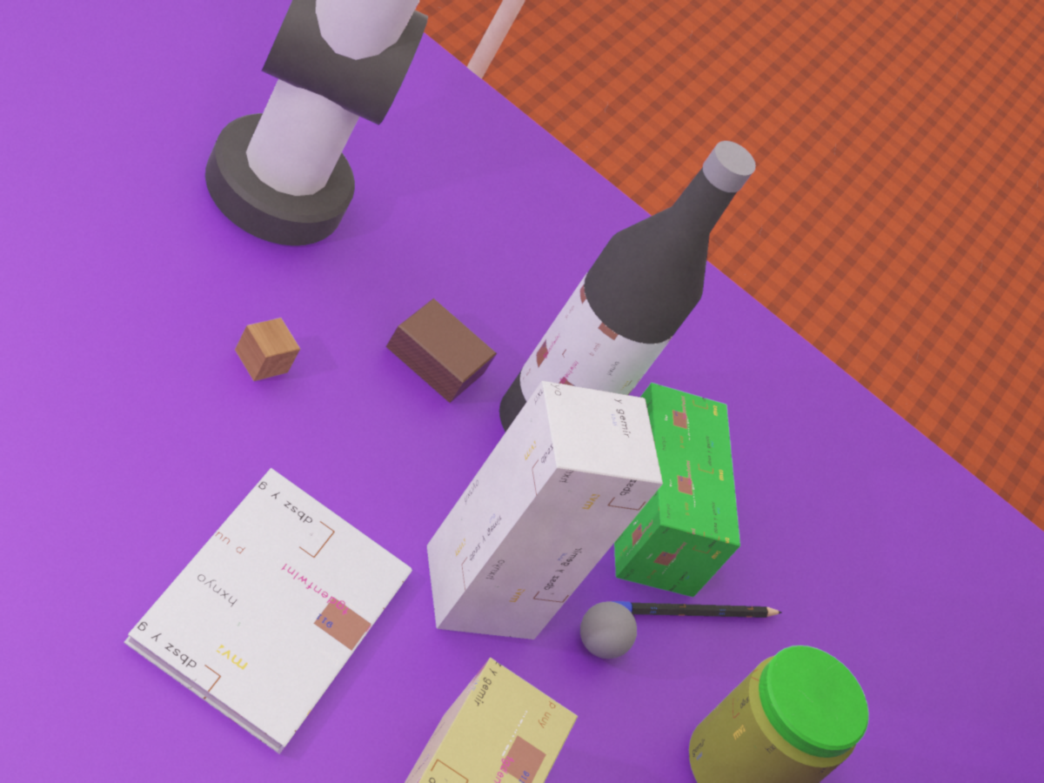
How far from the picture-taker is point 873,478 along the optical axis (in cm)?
156.7

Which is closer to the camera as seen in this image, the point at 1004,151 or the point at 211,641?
the point at 211,641

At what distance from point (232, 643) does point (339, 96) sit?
0.402 meters

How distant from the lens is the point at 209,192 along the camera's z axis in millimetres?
1440

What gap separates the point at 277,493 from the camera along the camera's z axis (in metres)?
1.285

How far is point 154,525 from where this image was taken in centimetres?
124.1

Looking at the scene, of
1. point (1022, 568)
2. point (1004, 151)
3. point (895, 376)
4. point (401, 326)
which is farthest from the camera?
point (1004, 151)

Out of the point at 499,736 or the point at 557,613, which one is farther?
the point at 557,613

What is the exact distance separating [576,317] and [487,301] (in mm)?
181

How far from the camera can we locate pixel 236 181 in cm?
141.5

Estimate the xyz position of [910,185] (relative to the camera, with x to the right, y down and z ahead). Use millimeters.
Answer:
(673, -356, 3269)

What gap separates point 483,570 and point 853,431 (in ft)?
1.571

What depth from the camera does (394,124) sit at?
158.4 cm

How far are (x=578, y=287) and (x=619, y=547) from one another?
19.7 cm

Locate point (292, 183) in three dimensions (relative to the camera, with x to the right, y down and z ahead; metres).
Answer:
(-0.173, -0.157, 1.422)

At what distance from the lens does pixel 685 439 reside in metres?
1.393

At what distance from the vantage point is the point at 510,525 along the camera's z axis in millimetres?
1200
